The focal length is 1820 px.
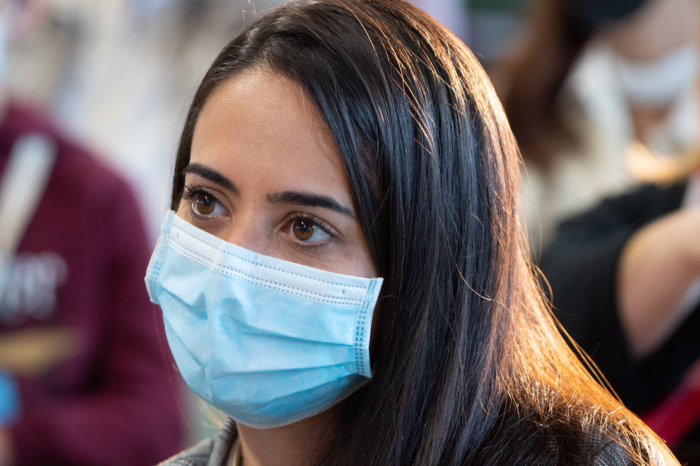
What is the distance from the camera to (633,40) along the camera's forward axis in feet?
17.7

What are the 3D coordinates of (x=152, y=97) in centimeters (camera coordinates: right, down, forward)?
(-86, -59, 793)

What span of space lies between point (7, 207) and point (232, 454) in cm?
264

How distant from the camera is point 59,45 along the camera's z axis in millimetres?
7599

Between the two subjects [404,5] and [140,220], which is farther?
[140,220]

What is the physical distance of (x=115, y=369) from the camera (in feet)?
17.2

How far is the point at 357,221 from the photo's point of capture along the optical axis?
2393 mm

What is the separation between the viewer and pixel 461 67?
8.28 ft

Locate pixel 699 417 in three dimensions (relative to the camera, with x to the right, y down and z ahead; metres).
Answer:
(0.61, 0.32, 3.21)

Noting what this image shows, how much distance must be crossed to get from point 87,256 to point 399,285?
3.05 meters

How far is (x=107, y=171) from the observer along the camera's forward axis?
18.3ft

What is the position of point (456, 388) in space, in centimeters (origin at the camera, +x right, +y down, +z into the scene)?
(14, 21, 240)

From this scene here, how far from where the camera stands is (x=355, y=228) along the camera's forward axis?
2.40 meters

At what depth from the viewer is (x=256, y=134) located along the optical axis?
241cm

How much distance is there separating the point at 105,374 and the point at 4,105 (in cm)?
99

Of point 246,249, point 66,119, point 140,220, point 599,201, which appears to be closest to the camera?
point 246,249

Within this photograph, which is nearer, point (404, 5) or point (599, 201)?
point (404, 5)

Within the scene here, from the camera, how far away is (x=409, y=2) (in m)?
2.67

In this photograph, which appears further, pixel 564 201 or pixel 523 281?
pixel 564 201

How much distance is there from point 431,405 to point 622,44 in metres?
3.19

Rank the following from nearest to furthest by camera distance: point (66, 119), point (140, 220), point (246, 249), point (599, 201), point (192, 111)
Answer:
1. point (246, 249)
2. point (192, 111)
3. point (599, 201)
4. point (140, 220)
5. point (66, 119)

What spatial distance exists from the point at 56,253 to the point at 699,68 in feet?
7.10

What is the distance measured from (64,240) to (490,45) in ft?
10.2
